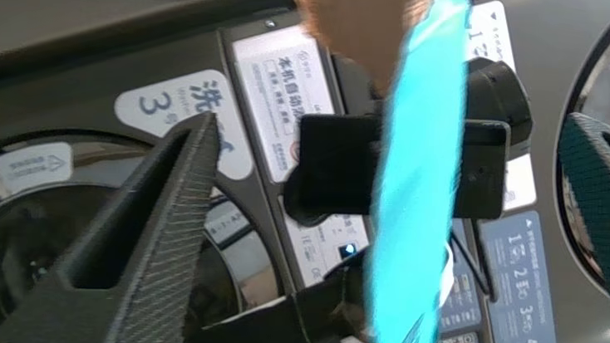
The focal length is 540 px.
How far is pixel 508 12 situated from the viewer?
615 mm

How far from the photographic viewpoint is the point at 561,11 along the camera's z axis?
61.3 cm

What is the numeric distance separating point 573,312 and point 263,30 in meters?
0.579

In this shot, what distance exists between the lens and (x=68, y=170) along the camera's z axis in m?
0.750

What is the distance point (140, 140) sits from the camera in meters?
0.740

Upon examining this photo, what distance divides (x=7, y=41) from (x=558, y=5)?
698 millimetres

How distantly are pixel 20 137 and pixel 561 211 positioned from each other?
0.736 metres

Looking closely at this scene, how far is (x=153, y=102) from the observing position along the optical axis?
0.728m

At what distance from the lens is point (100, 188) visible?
769 mm

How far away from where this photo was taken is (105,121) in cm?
74.7

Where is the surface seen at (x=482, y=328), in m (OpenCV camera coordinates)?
(0.255, 0.225, 0.760)

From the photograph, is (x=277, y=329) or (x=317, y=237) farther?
(x=317, y=237)

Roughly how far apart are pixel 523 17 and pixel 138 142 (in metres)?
0.518

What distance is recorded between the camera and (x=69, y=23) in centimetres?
71.9

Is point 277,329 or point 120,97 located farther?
point 120,97

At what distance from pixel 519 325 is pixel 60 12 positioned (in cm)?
75.7

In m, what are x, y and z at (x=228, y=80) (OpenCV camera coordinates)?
(-0.097, -0.118, 0.702)

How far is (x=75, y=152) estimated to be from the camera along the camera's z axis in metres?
0.751

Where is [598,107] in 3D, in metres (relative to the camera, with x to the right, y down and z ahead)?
(0.361, -0.078, 0.630)
